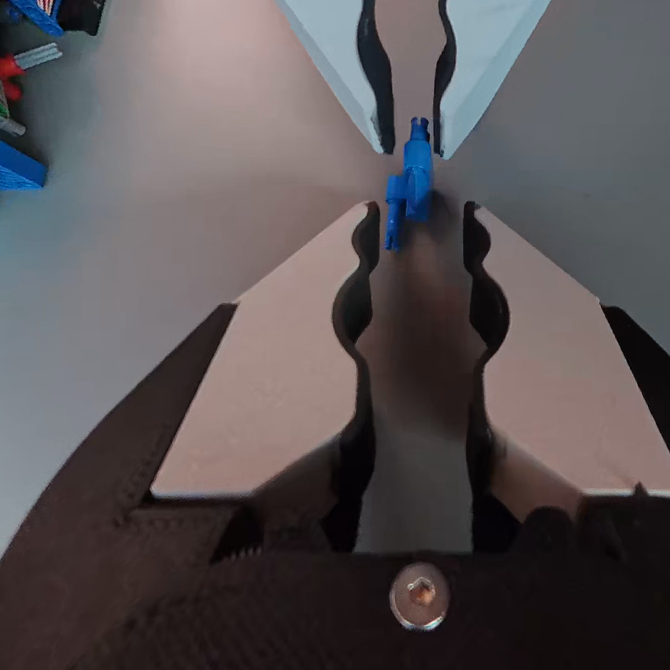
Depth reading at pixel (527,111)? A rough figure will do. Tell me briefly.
About 6 inches.
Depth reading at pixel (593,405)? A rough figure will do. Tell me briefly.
About 3 inches.
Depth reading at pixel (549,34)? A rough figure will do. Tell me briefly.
About 6 inches.
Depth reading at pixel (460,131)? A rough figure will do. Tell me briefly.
About 5 inches.
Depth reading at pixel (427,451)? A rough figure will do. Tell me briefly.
About 6 inches.
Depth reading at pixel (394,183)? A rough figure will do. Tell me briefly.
About 6 inches.
